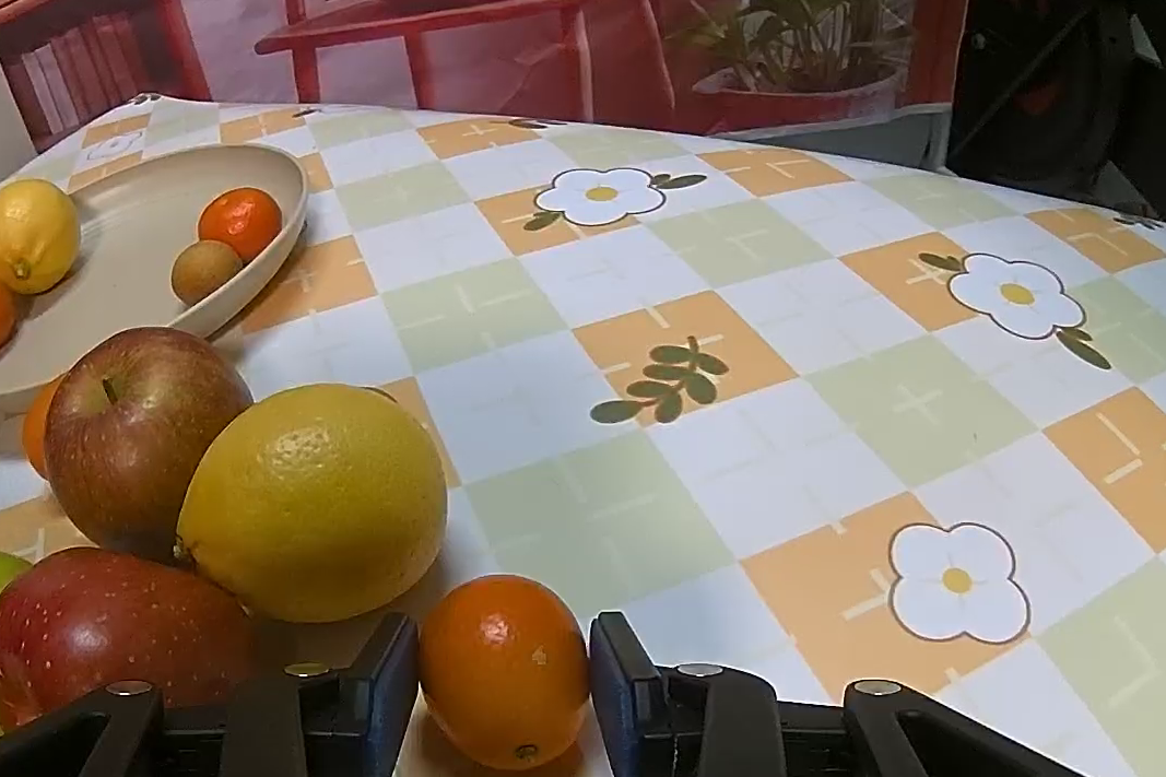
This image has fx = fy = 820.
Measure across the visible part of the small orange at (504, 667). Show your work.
True size ≈ 3.6 cm
Edges: (504, 575), (504, 772)
Size in the image = 772 - 575 = 197 px
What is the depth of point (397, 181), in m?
0.39
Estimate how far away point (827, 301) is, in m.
0.27
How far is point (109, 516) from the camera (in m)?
0.19
